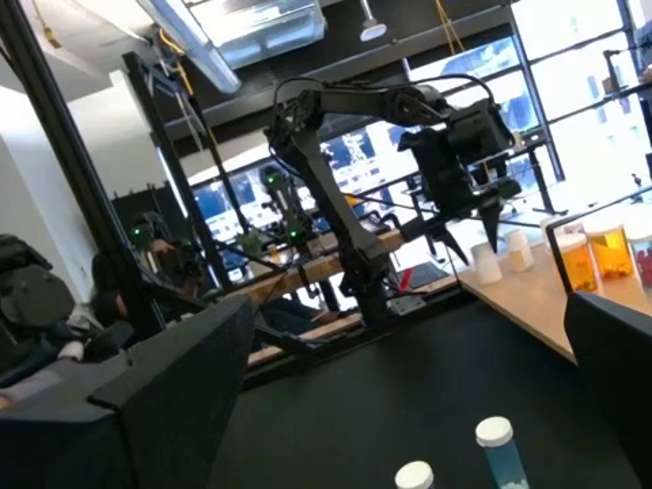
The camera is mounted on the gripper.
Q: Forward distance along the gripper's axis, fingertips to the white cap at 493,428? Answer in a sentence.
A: Along the gripper's pointing direction, the white cap at 493,428 lies ahead of the fingertips by 0.163 m.
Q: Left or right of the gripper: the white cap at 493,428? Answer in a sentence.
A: To reach the white cap at 493,428, the hand has to go right.
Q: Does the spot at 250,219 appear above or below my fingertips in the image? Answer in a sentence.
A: The spot at 250,219 appears above the fingertips in the image.
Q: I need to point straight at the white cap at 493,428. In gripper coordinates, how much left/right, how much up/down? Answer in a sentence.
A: To center the white cap at 493,428 on the tool axis, the gripper moves 0.075 m to the right and 0.188 m down.
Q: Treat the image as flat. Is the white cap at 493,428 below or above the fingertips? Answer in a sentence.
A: In the image, the white cap at 493,428 is below the fingertips.
